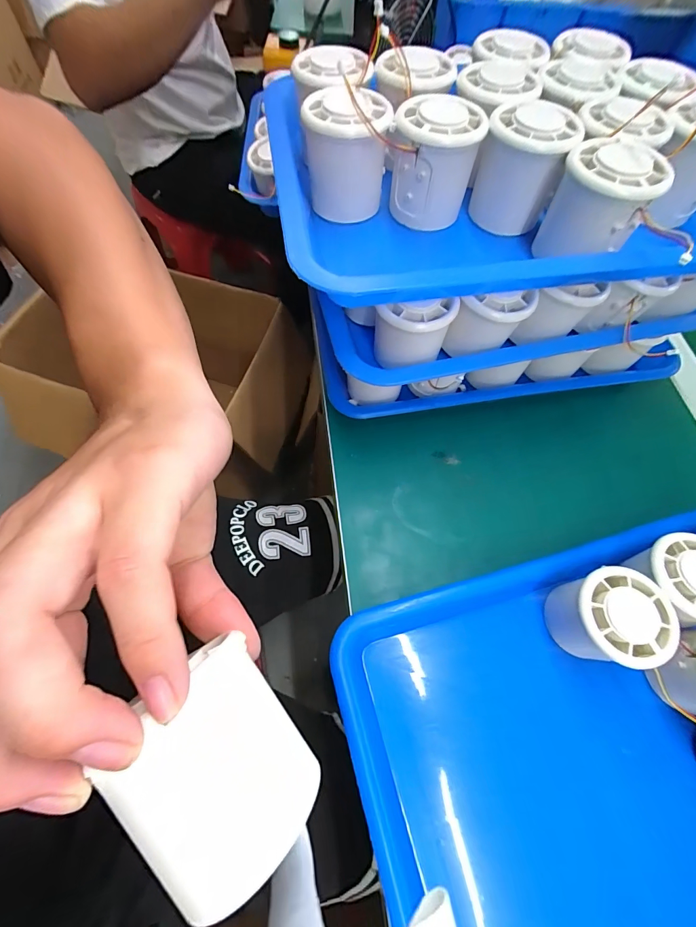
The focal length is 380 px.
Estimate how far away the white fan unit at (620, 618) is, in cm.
25.4
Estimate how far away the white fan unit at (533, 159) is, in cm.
26.1
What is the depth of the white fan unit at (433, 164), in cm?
26.0
